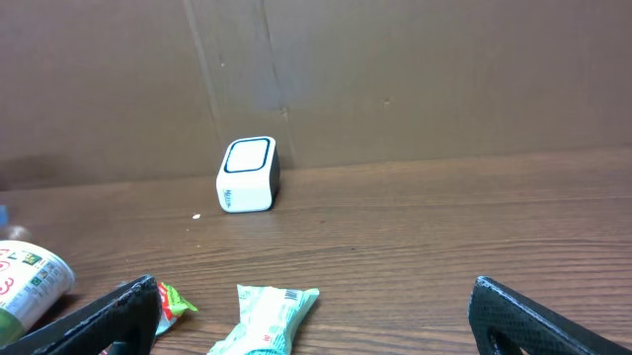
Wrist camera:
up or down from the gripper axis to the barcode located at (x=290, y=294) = down
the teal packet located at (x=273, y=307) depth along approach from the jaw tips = 0.14 meters
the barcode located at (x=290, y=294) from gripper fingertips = 0.22 meters
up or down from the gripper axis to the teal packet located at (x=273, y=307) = down
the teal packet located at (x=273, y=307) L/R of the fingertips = left
